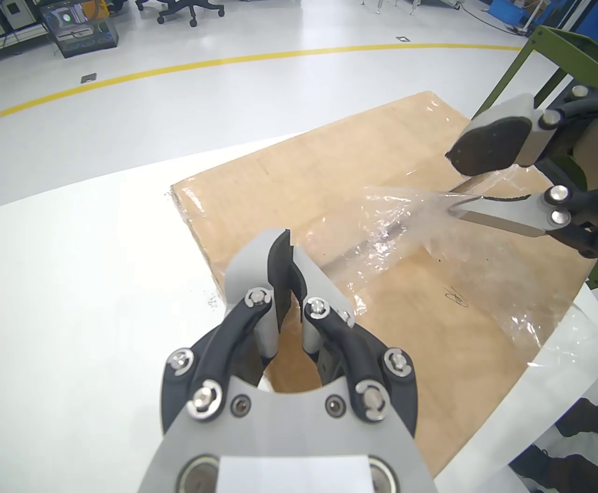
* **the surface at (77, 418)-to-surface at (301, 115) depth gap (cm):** 126.1
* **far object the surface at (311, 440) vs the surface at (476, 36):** surface at (476, 36)
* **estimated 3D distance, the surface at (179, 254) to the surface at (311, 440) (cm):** 32.0
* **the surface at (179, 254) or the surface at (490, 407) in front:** surface at (490, 407)
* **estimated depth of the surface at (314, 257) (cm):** 15.5
